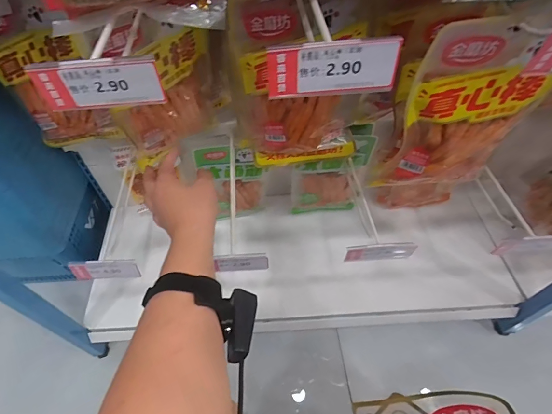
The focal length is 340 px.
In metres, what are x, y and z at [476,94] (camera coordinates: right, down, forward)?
(0.222, -0.125, 0.404)

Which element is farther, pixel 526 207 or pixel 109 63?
pixel 526 207

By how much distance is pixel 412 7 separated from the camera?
0.46 m

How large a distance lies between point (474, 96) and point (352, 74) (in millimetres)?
207

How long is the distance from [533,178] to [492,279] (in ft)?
1.26

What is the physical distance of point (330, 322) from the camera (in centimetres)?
76.4

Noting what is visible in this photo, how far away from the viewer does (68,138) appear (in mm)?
601

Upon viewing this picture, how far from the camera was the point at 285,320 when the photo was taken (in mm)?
756

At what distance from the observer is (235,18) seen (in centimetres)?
42.2

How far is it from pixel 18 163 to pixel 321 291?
2.142ft

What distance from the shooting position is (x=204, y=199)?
40.7 centimetres

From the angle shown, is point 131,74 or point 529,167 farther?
point 529,167

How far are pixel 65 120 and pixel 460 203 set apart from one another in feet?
2.94

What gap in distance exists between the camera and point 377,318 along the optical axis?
760 millimetres

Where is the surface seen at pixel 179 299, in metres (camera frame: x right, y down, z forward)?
(-0.090, 0.086, 0.312)

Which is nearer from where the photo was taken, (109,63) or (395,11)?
(109,63)

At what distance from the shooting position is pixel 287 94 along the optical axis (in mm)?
287

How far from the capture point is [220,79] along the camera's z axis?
0.62 m

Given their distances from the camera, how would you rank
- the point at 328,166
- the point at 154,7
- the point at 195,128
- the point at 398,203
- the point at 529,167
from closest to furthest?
the point at 154,7 < the point at 195,128 < the point at 328,166 < the point at 398,203 < the point at 529,167

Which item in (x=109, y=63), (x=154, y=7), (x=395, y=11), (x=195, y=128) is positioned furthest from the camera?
(x=195, y=128)

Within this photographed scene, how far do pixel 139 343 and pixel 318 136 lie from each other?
38.0cm

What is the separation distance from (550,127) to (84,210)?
1112 mm

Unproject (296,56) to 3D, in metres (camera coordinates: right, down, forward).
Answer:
(0.015, -0.115, 0.264)
